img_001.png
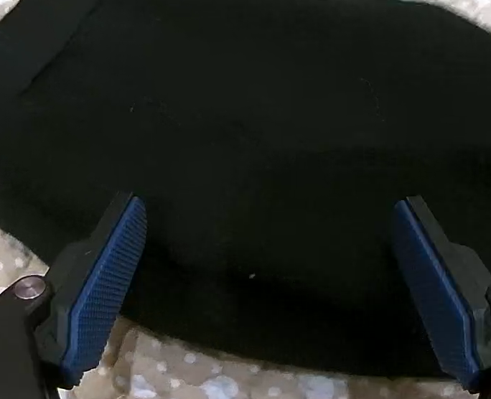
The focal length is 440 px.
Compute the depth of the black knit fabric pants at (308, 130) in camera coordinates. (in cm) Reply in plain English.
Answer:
14 cm.
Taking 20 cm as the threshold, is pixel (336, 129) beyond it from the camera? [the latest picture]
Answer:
no
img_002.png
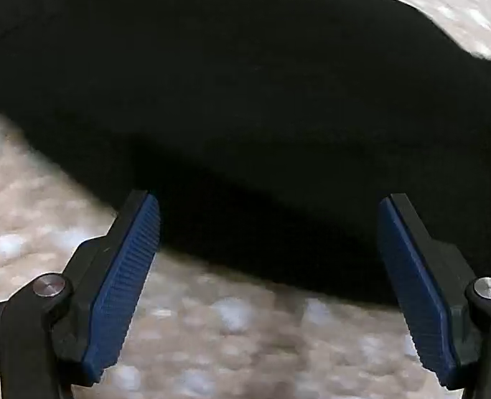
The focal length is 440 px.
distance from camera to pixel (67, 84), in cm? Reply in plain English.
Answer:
It's roughly 15 cm from the lens.
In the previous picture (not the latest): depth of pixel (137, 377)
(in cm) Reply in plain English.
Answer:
About 13 cm.
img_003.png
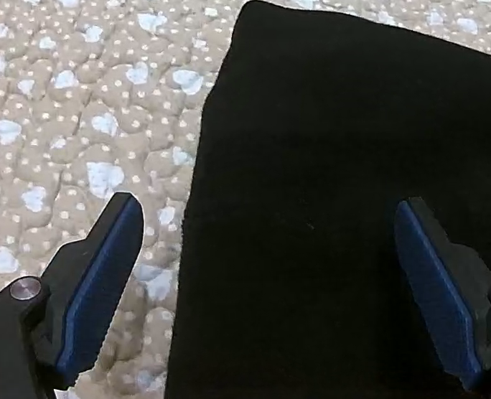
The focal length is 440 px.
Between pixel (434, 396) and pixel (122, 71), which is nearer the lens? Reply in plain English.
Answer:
Going with pixel (434, 396).
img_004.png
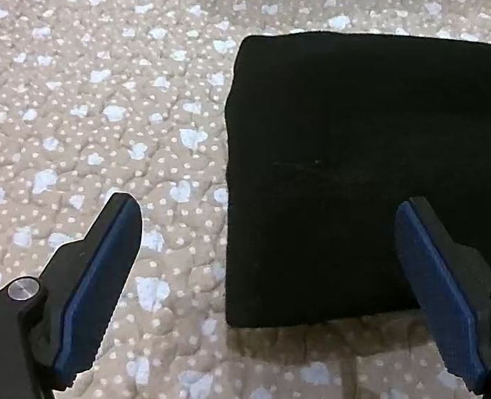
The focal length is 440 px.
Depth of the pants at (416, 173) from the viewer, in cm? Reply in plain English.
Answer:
The depth is 18 cm.
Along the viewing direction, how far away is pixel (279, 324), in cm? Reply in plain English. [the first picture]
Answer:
13 cm or so.
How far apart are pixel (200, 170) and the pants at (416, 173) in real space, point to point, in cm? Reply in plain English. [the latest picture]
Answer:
~12 cm
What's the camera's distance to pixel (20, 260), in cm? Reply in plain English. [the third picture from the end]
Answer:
Its depth is about 14 cm.
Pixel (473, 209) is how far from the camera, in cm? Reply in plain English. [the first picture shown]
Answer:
Maybe 13 cm.
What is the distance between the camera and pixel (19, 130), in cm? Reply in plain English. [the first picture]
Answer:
Pixel (19, 130) sits about 14 cm away.
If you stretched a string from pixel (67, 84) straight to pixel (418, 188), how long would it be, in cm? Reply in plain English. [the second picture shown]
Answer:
approx 15 cm
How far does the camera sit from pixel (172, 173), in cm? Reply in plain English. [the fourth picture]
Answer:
About 24 cm from the camera.
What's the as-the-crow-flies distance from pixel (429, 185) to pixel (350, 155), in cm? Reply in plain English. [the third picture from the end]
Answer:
Just about 4 cm.
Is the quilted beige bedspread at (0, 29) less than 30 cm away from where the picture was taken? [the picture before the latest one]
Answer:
yes
